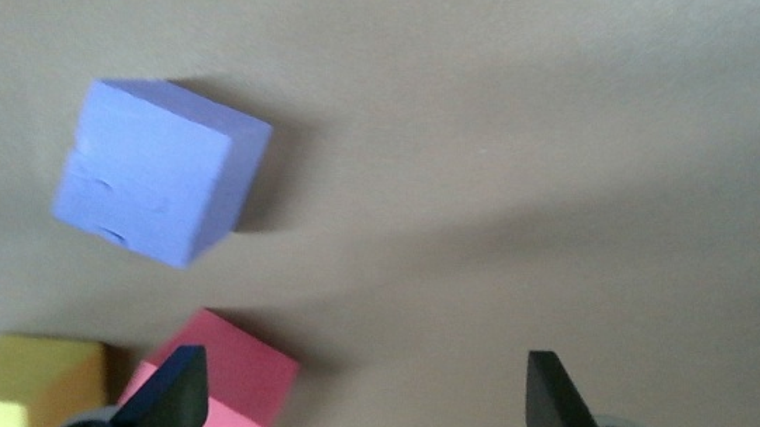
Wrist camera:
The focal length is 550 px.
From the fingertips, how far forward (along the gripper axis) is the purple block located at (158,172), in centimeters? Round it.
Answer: Around 6 centimeters forward.
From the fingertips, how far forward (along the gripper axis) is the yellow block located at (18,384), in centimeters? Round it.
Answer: Around 8 centimeters forward.
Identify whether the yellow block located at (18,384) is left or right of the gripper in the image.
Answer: Confirmed: left.
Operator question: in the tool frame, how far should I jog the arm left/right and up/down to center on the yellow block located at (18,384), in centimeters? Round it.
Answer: Shift 17 centimeters left and 4 centimeters down.
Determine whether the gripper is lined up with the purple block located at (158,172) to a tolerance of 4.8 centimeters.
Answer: Nope.
